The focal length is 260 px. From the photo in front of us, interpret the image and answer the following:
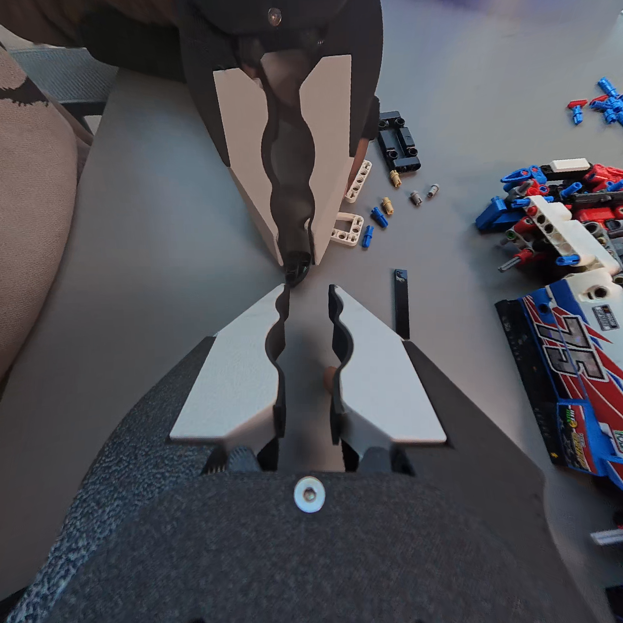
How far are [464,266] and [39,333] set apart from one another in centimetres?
28.0

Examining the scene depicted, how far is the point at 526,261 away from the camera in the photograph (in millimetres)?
172

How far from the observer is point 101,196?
19.2 cm

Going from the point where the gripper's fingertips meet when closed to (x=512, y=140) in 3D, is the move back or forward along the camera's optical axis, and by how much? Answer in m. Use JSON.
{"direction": "forward", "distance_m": 0.067}

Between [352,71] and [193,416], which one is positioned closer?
[193,416]

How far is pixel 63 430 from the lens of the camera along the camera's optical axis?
145 millimetres

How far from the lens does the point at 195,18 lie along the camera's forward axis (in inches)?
4.59

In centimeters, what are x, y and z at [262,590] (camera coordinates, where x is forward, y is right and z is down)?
(3.9, -0.7, 4.2)

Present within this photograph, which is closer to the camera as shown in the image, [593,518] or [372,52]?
[372,52]

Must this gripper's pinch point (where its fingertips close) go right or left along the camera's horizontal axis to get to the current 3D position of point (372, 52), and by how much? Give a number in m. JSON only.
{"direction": "right", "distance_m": 0.027}

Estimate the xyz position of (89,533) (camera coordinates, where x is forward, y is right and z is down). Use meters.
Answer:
(0.047, -0.040, 0.040)

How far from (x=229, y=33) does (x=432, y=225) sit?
0.522ft

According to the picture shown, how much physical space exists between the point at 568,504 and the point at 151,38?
435 mm

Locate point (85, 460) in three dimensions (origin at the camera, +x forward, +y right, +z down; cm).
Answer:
(14.1, -12.2, 8.1)

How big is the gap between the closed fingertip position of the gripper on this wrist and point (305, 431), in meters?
0.083

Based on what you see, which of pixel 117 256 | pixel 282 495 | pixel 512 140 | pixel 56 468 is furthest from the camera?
pixel 512 140

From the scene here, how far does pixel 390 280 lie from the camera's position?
0.587ft

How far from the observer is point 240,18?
0.371ft

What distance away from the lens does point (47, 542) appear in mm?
130

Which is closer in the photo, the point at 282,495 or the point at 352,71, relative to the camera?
the point at 282,495

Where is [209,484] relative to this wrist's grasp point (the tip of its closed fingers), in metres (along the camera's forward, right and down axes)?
(-0.102, -0.020, 0.048)

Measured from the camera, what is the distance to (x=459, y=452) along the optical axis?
0.060m

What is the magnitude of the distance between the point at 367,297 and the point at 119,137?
23.3 centimetres

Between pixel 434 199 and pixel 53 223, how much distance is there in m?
0.265

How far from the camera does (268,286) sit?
0.175 metres

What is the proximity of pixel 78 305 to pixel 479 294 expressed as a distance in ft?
0.864

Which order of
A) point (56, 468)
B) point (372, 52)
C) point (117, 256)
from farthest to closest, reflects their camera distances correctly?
point (117, 256), point (56, 468), point (372, 52)
